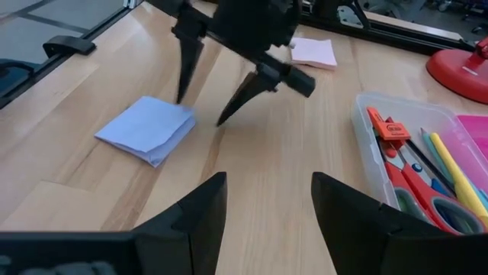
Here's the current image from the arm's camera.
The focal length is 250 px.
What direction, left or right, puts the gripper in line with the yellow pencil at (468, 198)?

Right!

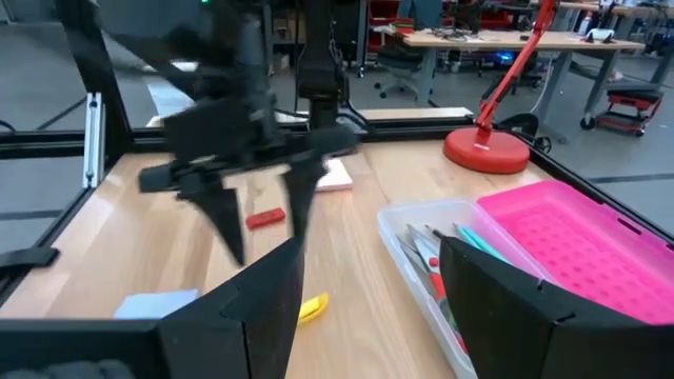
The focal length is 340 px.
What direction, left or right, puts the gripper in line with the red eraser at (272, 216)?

Left!

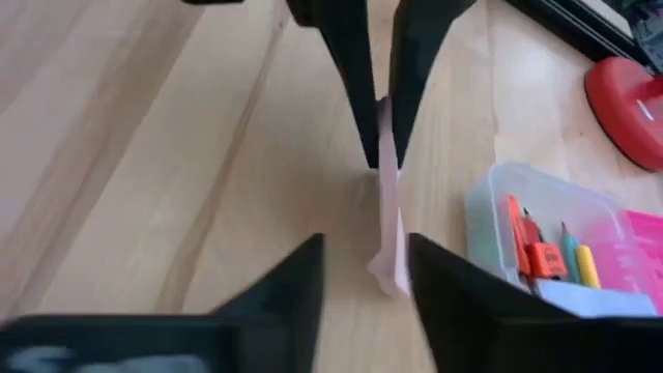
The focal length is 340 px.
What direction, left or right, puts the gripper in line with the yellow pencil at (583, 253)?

Right!

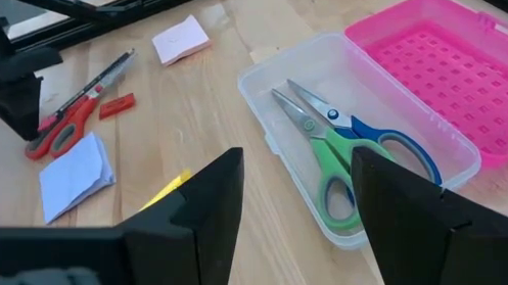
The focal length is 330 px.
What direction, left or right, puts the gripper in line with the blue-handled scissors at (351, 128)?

Right!

